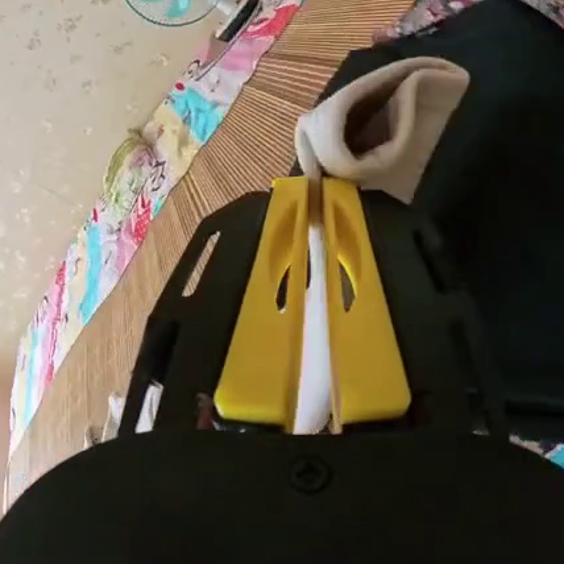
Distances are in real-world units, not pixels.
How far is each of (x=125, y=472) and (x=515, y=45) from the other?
34.9cm

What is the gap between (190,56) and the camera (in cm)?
136.4

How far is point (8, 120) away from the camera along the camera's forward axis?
4.081 feet

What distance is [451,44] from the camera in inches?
10.72

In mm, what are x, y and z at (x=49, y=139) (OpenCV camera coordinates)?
(-1035, -562, 1360)

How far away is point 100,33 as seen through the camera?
1.18 m

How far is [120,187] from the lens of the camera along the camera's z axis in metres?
1.24

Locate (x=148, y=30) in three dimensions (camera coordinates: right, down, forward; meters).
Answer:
(-0.585, -0.999, 1.237)

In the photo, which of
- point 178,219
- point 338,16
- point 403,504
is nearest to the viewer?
point 403,504

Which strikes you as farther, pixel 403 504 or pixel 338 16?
pixel 338 16

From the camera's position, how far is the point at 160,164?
44.29 inches

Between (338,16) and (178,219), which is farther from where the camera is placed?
(178,219)

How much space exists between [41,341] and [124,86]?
1.17 metres

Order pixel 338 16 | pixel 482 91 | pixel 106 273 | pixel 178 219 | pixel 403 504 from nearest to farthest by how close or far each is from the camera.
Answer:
pixel 403 504 → pixel 482 91 → pixel 338 16 → pixel 178 219 → pixel 106 273

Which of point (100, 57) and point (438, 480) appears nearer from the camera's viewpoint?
point (438, 480)

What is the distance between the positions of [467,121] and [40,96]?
5.441 feet

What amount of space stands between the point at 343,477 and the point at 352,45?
64.3 cm

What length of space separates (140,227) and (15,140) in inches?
36.76

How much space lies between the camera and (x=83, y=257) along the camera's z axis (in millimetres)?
1415

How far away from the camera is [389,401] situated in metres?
0.07

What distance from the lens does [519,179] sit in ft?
0.71

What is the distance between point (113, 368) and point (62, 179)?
1124 millimetres

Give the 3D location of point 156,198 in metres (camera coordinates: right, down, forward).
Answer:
(-0.358, -0.222, 0.993)
